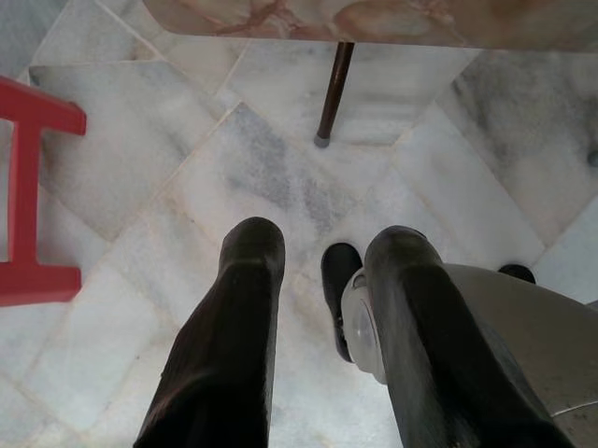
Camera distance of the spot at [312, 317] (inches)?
25.0
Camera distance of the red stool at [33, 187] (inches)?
21.8
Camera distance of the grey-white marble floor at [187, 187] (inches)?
25.6
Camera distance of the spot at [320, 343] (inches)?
24.9
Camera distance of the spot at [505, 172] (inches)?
25.2
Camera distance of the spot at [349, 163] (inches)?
25.3
